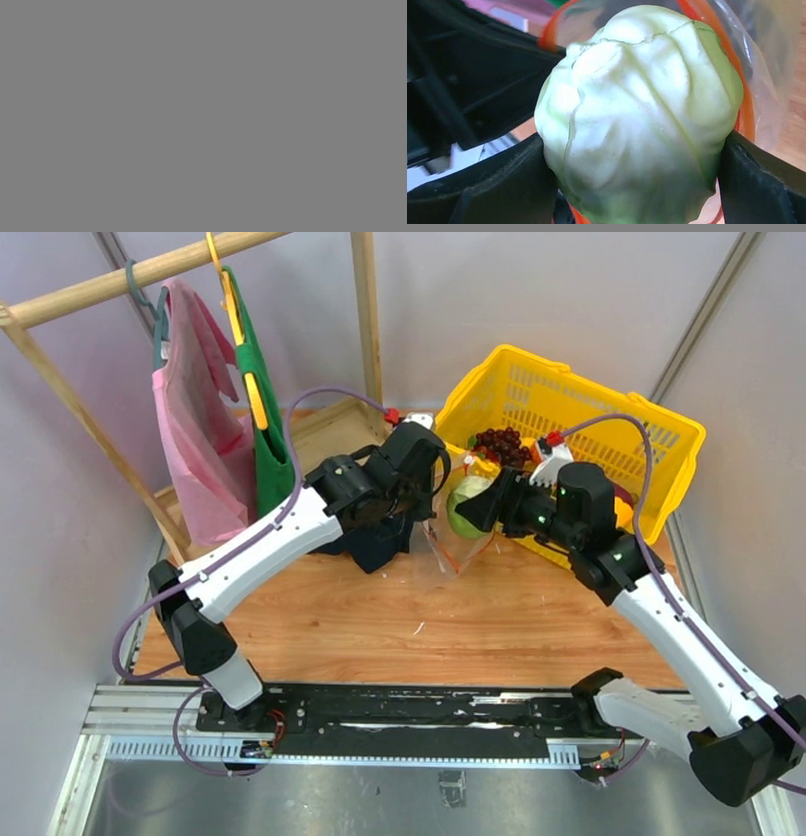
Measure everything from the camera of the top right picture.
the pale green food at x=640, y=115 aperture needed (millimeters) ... 71
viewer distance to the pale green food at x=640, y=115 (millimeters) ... 102
